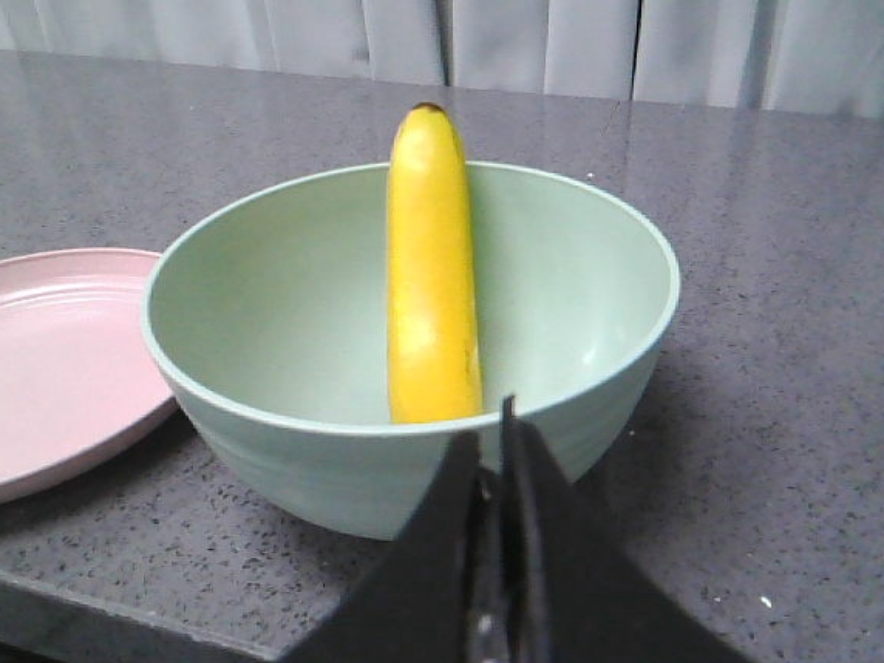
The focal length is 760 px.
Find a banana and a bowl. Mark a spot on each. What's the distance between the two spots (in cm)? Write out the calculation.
Banana: pixel (433, 274), depth ≈ 33.0 cm
Bowl: pixel (272, 289), depth ≈ 35.2 cm
Difference in the image plane ≈ 7.6 cm
Depth difference = 35.2 - 33.0 = 2.2 cm
Total distance = √(difference in the image plane² + depth difference²) = √(7.6² + 2.2²) = 7.9 cm
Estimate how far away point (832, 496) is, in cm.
31.5
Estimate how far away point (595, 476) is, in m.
0.327
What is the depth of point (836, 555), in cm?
29.0
